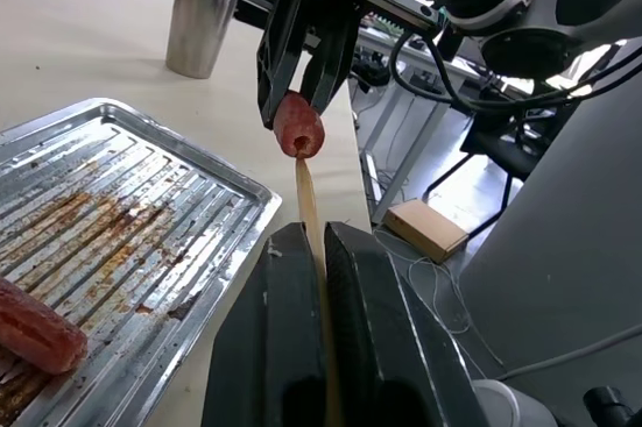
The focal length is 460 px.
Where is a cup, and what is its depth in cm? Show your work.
Position in the image: (204, 7)
Endpoints: (172, 22), (226, 29)
Size in the image = sqrt((226 - 172)^2 + (29 - 22)^2) = 54 px
True size ≈ 5.3 cm
Depth = focal length * true size / size in the image = 460 * 5.3 / 54 = 45.1 cm
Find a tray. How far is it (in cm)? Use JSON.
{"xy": [118, 222], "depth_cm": 23.7}
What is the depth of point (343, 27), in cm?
20.7
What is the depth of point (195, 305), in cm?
20.7
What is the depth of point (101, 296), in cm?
19.8
